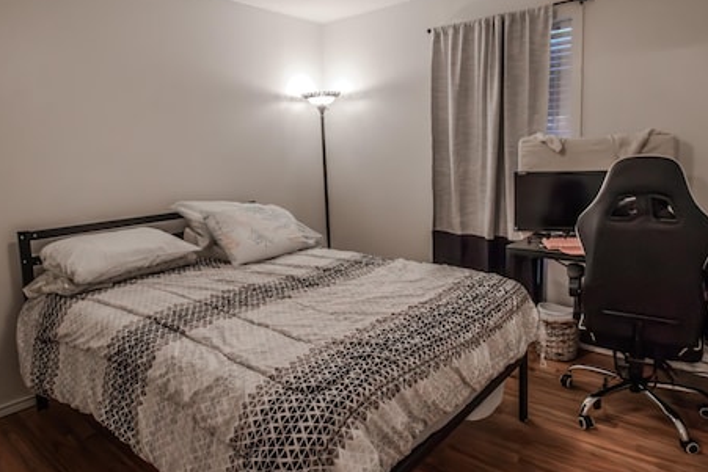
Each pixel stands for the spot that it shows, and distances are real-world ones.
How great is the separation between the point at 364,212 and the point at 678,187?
2.52m

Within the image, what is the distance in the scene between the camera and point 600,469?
6.86 feet

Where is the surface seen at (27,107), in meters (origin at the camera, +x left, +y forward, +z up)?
(1.77, 2.48, 0.70)

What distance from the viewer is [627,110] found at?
287 cm

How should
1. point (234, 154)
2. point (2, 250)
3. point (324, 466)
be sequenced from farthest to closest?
1. point (234, 154)
2. point (2, 250)
3. point (324, 466)

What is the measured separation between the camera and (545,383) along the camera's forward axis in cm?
284

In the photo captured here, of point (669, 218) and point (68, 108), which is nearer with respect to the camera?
point (669, 218)

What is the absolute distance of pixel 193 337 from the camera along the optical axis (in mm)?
1710

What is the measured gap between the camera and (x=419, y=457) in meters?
1.65

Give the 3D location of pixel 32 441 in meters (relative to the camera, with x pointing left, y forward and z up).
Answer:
(1.57, 2.33, -1.00)

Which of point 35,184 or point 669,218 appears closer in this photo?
point 669,218

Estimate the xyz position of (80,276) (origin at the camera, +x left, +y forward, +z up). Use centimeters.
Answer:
(131, 225, -19)

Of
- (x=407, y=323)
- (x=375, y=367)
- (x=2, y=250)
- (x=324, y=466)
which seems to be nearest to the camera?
(x=324, y=466)

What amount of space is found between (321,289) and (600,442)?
1.44m

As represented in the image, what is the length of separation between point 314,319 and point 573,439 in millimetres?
1377

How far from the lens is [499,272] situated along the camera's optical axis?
138 inches

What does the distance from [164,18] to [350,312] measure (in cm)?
241

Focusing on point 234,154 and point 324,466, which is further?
point 234,154

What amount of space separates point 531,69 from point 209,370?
2.72m

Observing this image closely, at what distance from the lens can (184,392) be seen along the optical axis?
150 cm

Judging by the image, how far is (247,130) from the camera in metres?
3.66

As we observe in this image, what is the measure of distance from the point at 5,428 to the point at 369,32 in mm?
3613

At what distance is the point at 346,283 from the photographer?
2.38 metres
